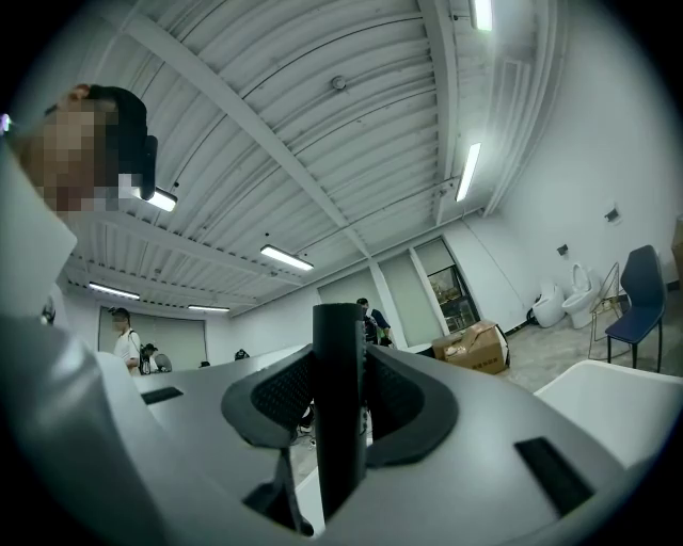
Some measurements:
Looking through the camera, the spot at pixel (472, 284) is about 2797 mm away.
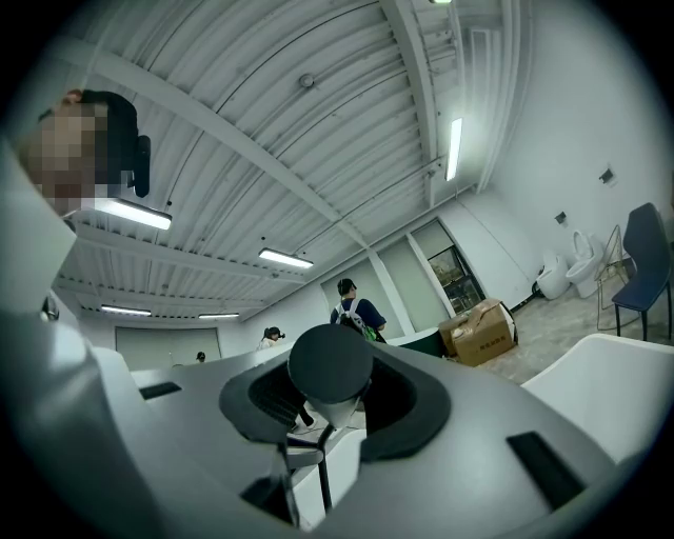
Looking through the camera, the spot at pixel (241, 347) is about 4753 mm away.
